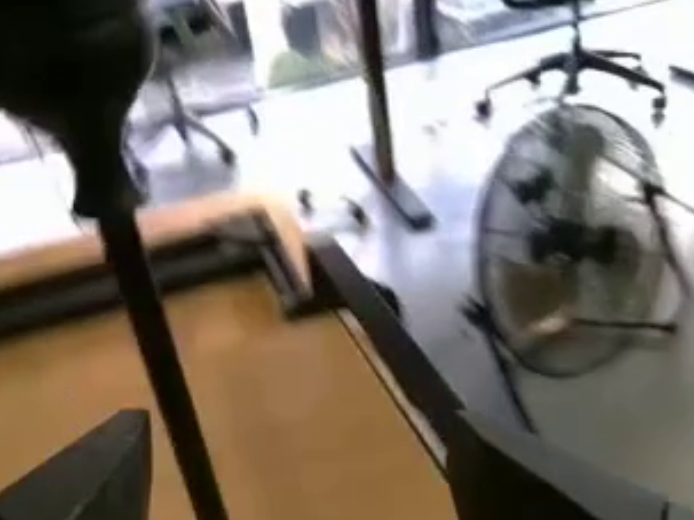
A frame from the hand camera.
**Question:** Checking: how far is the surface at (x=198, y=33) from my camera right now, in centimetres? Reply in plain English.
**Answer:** The surface at (x=198, y=33) lies at roughly 300.7 centimetres from the camera.

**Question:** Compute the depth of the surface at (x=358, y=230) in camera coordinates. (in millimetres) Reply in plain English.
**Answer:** In camera coordinates, the surface at (x=358, y=230) has a depth of 2462 millimetres.

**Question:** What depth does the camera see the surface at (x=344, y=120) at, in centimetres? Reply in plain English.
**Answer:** The camera is separated from the surface at (x=344, y=120) by 334.1 centimetres.

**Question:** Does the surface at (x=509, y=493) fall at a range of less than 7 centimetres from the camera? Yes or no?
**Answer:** No.

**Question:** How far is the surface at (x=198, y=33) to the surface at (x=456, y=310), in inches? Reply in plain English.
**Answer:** The surface at (x=198, y=33) and the surface at (x=456, y=310) sit about 67.0 inches from each other.

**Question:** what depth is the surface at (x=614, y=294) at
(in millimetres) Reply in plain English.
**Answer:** Along the camera's viewing axis, the surface at (x=614, y=294) is 1683 millimetres out.

